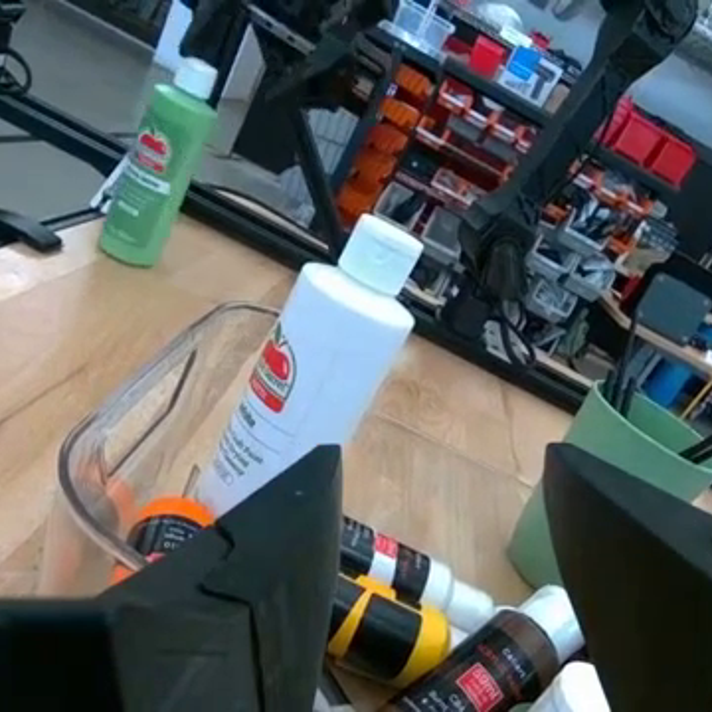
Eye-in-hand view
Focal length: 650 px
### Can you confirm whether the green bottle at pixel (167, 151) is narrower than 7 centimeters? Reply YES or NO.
YES.

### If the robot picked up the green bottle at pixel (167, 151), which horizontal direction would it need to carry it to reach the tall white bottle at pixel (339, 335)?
Right.

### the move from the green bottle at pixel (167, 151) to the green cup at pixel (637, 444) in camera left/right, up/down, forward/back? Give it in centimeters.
Right: 29.5 centimeters, down: 19.9 centimeters, back: 13.1 centimeters.

